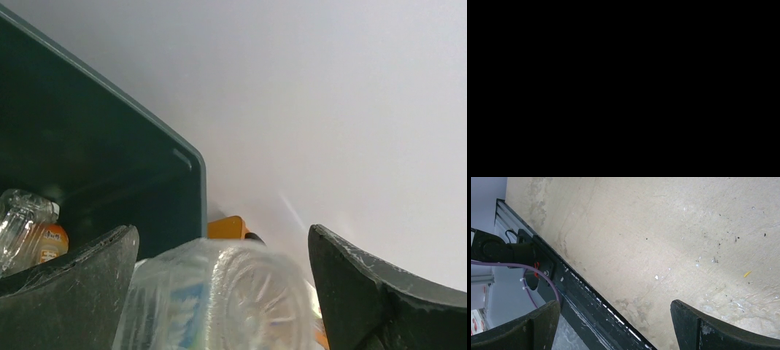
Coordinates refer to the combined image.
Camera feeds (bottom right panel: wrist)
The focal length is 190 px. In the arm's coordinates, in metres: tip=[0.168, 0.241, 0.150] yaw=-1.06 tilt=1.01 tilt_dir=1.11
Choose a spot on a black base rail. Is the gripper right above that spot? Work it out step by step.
Black base rail: pixel (594, 307)
Where the gripper would land: (685, 285)
Gap right in the picture ~ -0.177 m
Gap up in the picture ~ -0.058 m
Picture right, in the arm's axes = (cos(yaw), sin(yaw)) = (cos(-1.06), sin(-1.06)) = (0.489, -0.872)
Picture up, in the arm's axes = (-sin(yaw), cos(yaw)) = (0.872, 0.489)
Move = gap right * picture right + gap up * picture up = -0.177 * (0.489, -0.872) + (-0.058) * (0.872, 0.489) = (-0.137, 0.126) m
Goal = tip + move = (0.168, 0.241) + (-0.137, 0.126) = (0.031, 0.367) m
Distance to move = sqrt((-0.137)**2 + 0.126**2) = 0.186 m
Lined up (within 0.02 m)? 0.186 >= 0.02, so no
